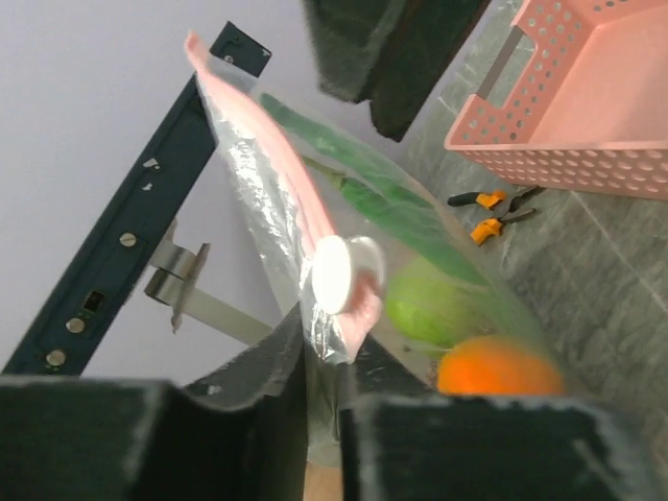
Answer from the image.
<question>Could you check if pixel (476, 46) is closer to the camera than 60 inches? True or false?</question>
<answer>true</answer>
<question>Pixel (364, 374) or pixel (120, 407): which one is nearer the camera?</question>
<answer>pixel (120, 407)</answer>
<question>What distance separates pixel (17, 310) from the camera (inches)?</question>
<answer>26.8 inches</answer>
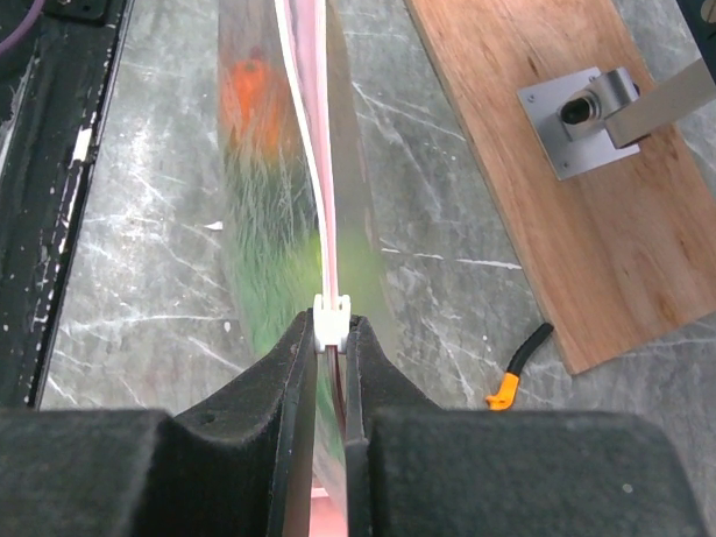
<question>Could you check if pixel (220, 327) is closer to the camera than 10 inches? True or false?</question>
<answer>false</answer>
<question>Pixel (288, 339) or pixel (153, 46): which one is nearer the camera?</question>
<answer>pixel (288, 339)</answer>
<question>What distance separates pixel (128, 283) from the camera (inches)?</question>
<answer>16.5 inches</answer>
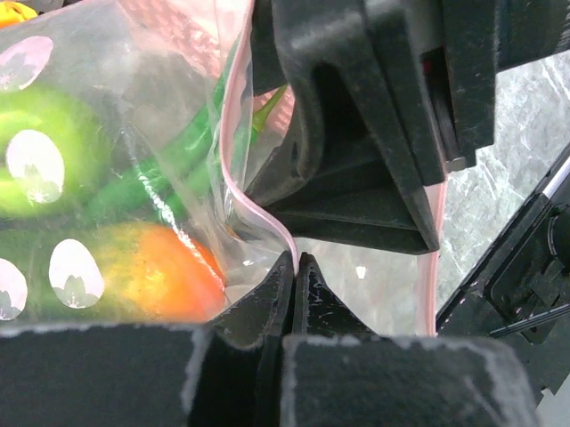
<question>Could you check if pixel (329, 301) is closer to the camera than 7 inches? True or false?</question>
<answer>true</answer>
<question>Pixel (458, 84) or pixel (533, 382): which one is nearer the camera?</question>
<answer>pixel (458, 84)</answer>
<question>What distance separates pixel (274, 218) from the camera (inches)?</question>
<answer>5.5 inches</answer>
